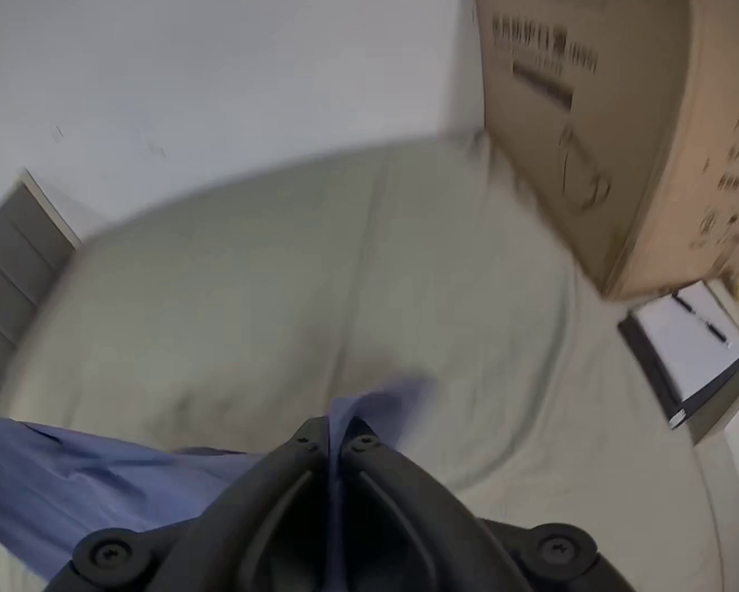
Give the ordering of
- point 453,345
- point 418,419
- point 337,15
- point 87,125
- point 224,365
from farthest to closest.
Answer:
point 87,125
point 337,15
point 224,365
point 453,345
point 418,419

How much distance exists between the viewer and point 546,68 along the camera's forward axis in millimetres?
398

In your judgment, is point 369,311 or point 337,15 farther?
point 337,15

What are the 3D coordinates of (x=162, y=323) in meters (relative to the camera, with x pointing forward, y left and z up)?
(0.524, 0.397, -0.056)

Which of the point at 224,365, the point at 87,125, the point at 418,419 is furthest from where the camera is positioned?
the point at 87,125

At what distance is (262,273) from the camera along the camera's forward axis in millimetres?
563

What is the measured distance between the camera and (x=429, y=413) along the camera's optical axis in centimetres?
35.5

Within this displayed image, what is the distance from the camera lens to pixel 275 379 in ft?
1.363

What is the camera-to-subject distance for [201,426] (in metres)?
0.379

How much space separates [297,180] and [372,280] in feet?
1.407

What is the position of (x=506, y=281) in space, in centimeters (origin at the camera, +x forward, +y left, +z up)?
(45.9, -21.0, 2.2)

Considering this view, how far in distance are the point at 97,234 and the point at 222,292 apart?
917 millimetres

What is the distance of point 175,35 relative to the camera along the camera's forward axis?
503 millimetres

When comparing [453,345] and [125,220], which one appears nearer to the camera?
[453,345]

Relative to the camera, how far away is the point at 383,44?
1.995 feet

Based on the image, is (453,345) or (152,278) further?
(152,278)

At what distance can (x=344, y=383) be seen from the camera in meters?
0.397

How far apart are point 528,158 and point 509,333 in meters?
0.407

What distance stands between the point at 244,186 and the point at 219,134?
0.171 metres

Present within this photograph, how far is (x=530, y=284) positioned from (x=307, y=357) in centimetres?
34.8

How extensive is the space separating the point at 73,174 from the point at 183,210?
19.59 inches

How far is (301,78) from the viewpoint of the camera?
0.657m

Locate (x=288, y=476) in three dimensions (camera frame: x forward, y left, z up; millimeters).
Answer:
(74, 20, -48)
